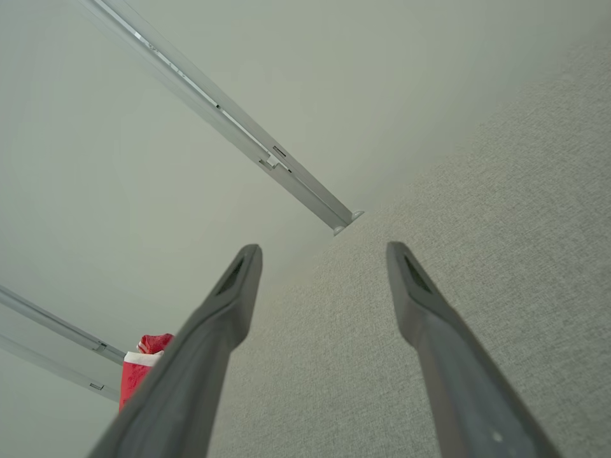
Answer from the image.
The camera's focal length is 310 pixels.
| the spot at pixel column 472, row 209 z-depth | 29.0 centimetres |
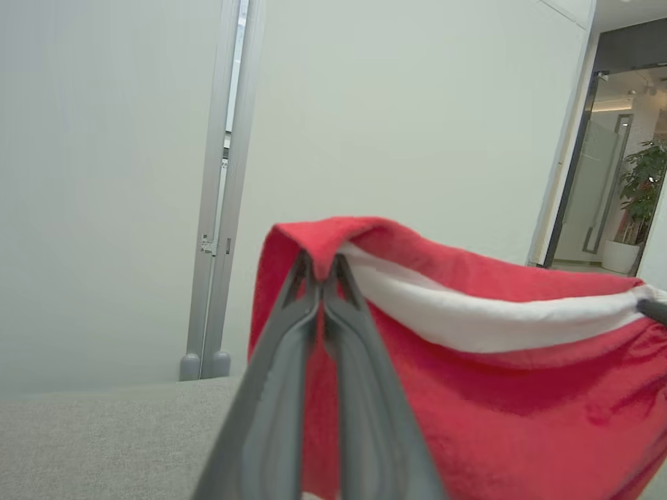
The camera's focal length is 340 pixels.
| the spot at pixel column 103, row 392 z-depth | 39.3 centimetres |
